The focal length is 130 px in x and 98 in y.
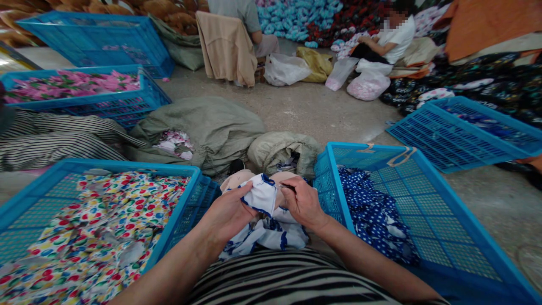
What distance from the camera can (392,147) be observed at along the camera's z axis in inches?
26.74

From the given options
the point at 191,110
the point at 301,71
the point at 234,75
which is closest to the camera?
the point at 191,110

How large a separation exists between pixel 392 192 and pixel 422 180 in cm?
19.2

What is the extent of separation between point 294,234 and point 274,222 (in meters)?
0.054

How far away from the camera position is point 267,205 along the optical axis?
0.773 ft

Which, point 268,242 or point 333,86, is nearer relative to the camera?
point 268,242

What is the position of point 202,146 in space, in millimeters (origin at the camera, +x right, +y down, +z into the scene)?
(-436, -59, 787)

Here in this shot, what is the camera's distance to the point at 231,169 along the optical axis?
906 millimetres

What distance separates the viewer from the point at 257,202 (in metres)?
0.241

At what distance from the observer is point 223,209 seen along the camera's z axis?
201 mm

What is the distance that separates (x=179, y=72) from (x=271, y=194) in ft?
7.411

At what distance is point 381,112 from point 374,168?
122.7cm

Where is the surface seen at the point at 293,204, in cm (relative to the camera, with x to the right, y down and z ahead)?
(3.4, 12.3, 24.0)

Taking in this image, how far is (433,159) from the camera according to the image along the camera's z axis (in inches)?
46.74

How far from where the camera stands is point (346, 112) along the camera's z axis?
150.8cm

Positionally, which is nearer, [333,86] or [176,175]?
[176,175]

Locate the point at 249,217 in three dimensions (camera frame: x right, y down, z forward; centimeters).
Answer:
(-4.5, 14.6, 23.1)

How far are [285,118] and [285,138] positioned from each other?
62.8 centimetres

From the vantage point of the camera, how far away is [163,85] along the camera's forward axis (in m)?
1.438

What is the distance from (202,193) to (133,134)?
0.753 meters

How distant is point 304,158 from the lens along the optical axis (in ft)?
2.295

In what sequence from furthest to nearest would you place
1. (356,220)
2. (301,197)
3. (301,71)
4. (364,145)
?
(301,71) → (364,145) → (356,220) → (301,197)

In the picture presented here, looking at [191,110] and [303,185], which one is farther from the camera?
[191,110]
